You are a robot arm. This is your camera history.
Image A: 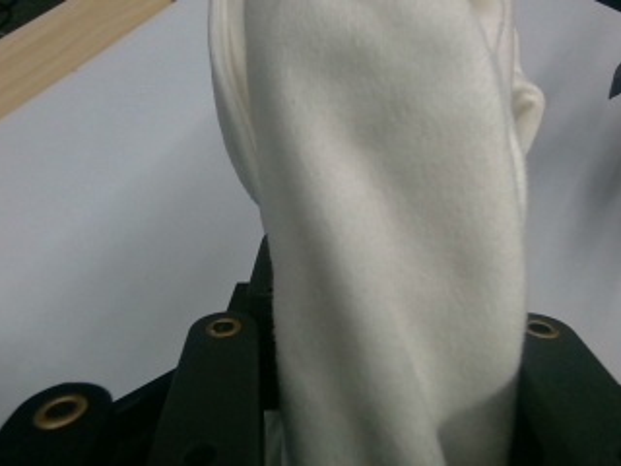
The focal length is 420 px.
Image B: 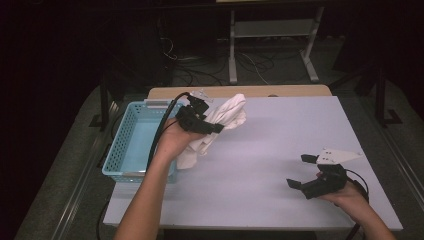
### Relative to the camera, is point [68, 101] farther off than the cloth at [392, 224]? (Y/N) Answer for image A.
Y

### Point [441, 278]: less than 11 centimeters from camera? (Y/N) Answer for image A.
Y

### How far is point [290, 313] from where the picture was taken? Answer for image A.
about 6.8 centimeters

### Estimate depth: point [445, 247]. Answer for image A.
about 6.1 centimeters

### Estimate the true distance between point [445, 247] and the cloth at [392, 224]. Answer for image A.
about 0.8 centimeters

